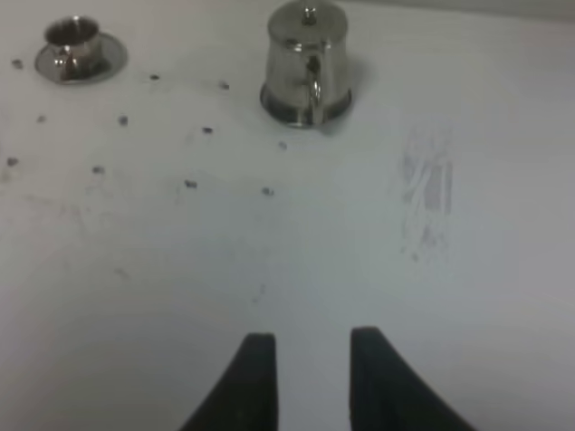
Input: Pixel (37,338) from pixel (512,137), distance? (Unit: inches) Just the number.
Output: 17.7
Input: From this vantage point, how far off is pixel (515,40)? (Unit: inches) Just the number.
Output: 25.1
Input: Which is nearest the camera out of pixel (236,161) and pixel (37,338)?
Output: pixel (37,338)
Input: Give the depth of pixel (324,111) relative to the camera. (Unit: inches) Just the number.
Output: 20.6
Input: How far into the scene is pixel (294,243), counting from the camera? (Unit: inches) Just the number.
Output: 17.9
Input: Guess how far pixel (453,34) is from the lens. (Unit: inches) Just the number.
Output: 25.4
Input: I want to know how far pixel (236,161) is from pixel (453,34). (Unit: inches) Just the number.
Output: 12.5
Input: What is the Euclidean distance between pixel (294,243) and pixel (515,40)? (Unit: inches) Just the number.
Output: 15.2
